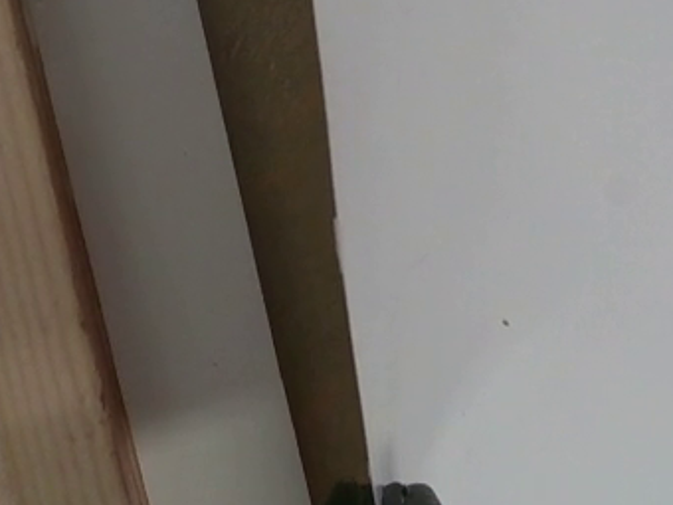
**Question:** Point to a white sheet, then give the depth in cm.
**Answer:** (x=668, y=173), 14.8 centimetres

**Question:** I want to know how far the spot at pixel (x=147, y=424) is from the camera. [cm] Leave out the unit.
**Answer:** 12.9

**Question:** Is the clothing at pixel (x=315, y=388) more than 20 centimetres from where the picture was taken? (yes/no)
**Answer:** not in the image

